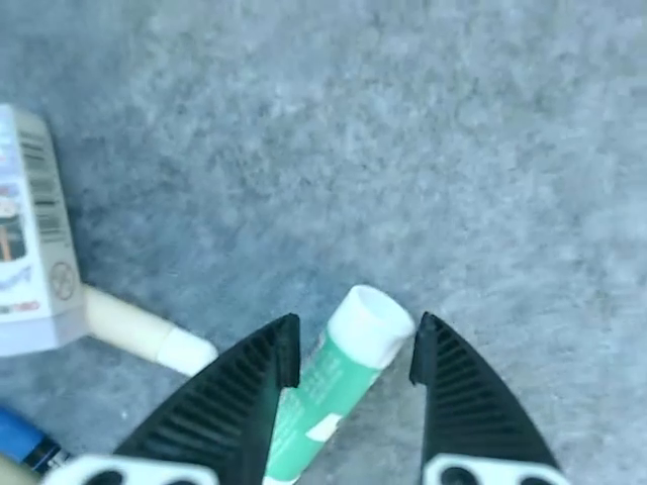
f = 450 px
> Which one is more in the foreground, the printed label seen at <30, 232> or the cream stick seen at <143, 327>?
printed label
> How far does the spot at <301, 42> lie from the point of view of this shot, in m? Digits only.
0.108
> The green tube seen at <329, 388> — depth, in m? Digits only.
0.117
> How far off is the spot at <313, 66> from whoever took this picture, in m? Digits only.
0.109
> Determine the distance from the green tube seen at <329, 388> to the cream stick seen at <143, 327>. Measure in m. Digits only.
0.056
